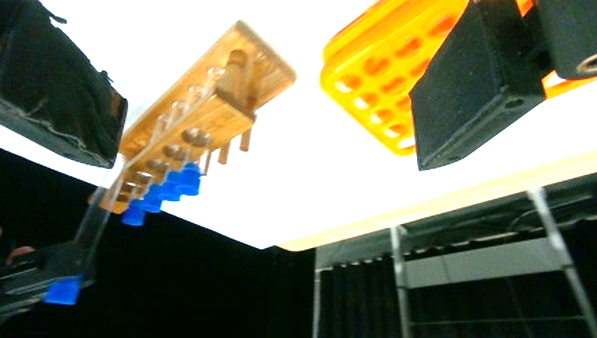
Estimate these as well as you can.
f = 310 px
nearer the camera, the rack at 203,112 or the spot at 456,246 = The rack at 203,112
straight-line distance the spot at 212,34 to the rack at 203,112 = 87 mm
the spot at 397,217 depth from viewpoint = 543 mm
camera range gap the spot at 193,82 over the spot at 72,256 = 70 mm
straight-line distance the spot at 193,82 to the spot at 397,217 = 416 mm
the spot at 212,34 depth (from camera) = 249 mm
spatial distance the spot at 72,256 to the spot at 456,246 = 2287 mm
